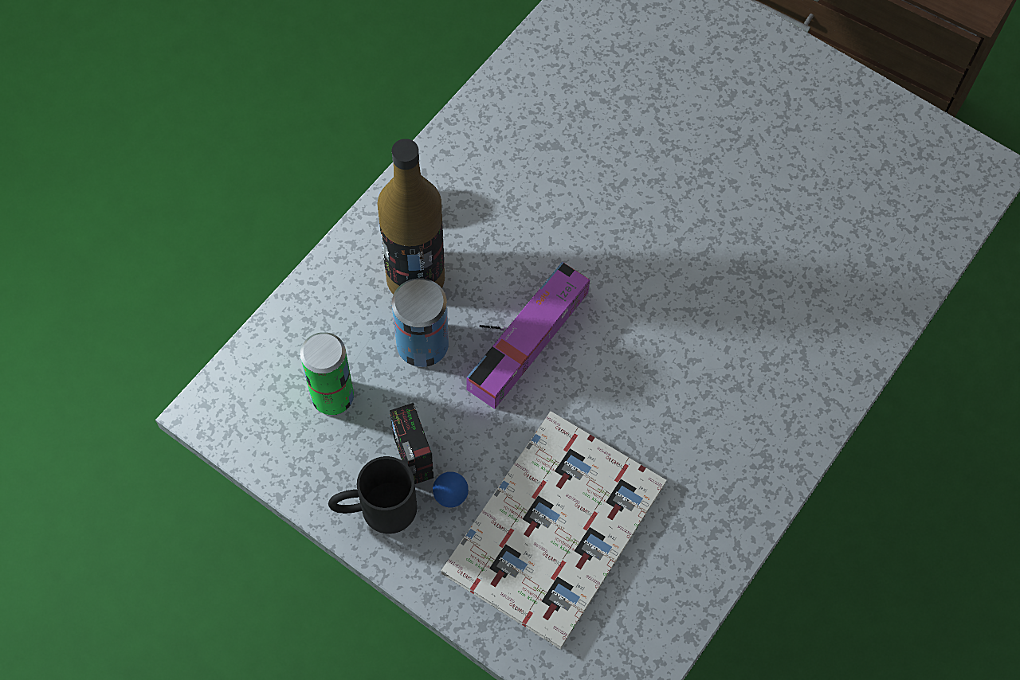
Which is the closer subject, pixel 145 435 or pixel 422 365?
pixel 422 365

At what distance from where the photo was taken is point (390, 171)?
1.977 meters

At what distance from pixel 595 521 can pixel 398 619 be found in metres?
0.691

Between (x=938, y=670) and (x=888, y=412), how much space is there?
444 millimetres

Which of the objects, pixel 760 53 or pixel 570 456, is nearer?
pixel 570 456

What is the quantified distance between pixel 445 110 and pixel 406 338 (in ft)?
1.301

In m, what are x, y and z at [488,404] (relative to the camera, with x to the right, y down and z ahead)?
(-0.027, 0.080, 1.830)

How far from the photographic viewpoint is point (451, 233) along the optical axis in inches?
76.27

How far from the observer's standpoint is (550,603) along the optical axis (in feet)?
5.615

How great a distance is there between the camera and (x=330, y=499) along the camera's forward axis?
67.31 inches

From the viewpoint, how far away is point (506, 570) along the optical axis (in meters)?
1.727

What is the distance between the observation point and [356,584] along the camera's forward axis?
2368 millimetres

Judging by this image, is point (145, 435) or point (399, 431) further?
point (145, 435)

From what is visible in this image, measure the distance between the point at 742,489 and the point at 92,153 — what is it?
1.494 metres

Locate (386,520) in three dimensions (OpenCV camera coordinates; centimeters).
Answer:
(-14.3, 21.0, 171.2)

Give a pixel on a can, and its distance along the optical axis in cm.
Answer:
(327, 373), 170.6 cm

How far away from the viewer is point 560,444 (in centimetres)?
179.7

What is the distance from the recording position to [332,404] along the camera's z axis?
5.864 feet

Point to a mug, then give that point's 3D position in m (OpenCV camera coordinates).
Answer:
(382, 492), at (-0.154, 0.184, 1.776)
